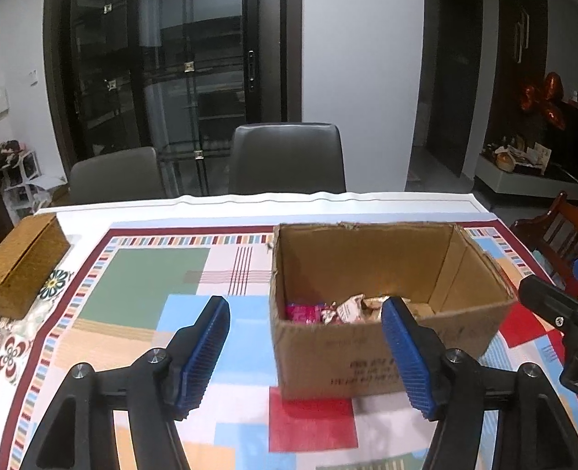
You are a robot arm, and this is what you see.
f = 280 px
**Question:** How far from the camera would you say the surface at [458, 40] is (centimeters)?
**Answer:** 205.6

**Question:** How far from the camera would you say the surface at [359, 67] is (centimeters)?
**Answer:** 111.6

**Question:** How far from the camera would you say the surface at [357, 67] is (centimeters)?
**Answer:** 111.8

